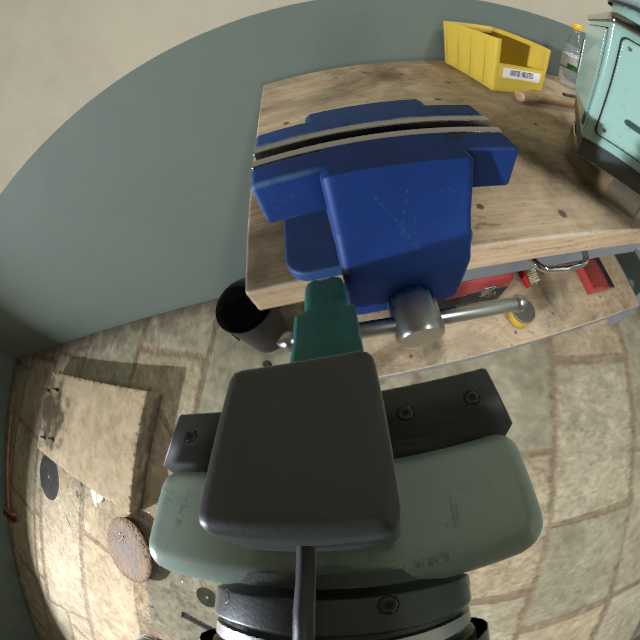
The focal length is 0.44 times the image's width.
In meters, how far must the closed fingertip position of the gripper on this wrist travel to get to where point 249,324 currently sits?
1.170

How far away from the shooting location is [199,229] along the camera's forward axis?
3.205 feet

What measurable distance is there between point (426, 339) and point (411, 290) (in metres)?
0.029

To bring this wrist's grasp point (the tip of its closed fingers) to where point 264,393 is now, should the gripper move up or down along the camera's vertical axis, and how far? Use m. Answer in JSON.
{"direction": "down", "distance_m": 0.025}

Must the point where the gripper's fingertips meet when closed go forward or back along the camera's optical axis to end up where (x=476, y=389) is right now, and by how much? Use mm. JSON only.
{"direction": "back", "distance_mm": 93}

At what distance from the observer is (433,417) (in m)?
0.062

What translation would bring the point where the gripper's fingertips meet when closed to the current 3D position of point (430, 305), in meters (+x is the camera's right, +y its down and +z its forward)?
(0.056, 0.003, -0.009)

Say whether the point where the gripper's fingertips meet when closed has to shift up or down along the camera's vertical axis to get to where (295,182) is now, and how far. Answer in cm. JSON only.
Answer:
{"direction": "up", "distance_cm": 5.3}

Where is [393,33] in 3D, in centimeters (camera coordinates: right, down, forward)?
(18.1, -70.4, 42.7)

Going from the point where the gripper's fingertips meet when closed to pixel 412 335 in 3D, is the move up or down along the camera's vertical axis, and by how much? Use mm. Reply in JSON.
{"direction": "down", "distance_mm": 20}

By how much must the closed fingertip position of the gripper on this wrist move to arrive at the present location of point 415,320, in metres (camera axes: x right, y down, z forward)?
(0.046, 0.011, -0.012)

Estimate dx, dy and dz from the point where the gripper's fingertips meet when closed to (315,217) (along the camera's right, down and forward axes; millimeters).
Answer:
(-9, -85, 98)

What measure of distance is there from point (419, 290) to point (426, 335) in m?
0.025

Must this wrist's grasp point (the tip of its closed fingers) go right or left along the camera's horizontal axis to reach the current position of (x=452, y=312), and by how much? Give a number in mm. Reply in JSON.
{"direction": "right", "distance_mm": 73}

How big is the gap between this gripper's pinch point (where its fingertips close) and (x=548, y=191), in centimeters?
31.4

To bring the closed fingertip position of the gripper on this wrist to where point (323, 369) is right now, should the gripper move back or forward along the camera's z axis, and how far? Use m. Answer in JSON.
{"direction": "back", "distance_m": 0.104}

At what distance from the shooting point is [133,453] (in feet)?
3.386

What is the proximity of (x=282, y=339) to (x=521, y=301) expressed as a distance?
0.152 metres

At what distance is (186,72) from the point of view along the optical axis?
1.518 feet

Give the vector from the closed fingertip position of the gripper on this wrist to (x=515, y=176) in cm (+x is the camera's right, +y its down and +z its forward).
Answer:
(23.1, -16.2, 9.8)
